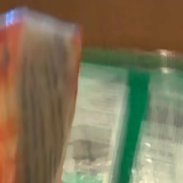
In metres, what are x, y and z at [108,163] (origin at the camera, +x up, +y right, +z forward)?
(-0.072, 0.016, 0.337)

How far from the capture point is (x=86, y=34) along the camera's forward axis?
36.5cm

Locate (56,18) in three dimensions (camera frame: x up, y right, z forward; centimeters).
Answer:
(8.0, -4.0, 36.6)

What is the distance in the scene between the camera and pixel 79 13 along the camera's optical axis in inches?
14.44

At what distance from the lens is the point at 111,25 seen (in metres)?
0.366

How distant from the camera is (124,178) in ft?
1.095

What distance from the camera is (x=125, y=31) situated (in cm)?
36.5

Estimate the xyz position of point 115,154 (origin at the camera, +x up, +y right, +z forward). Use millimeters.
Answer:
(-62, 22, 337)

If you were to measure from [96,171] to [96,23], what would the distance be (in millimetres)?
155

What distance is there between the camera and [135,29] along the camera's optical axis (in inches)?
14.38

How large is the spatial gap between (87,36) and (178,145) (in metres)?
0.142

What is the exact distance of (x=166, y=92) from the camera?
1.123ft

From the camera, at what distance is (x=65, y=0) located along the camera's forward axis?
0.368 m

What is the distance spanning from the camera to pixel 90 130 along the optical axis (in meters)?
0.341

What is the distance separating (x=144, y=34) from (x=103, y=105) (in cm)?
8.6
